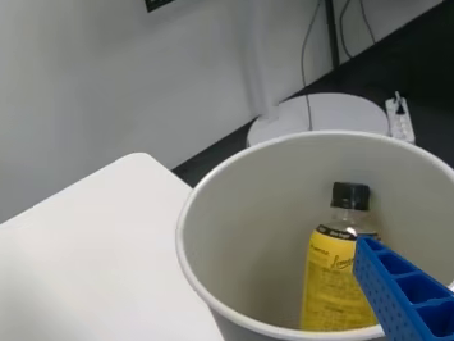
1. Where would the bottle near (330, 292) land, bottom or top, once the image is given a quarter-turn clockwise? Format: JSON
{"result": "bottom"}
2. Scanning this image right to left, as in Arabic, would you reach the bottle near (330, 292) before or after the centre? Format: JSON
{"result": "before"}
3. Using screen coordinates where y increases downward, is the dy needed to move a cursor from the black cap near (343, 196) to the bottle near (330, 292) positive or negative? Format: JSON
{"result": "positive"}
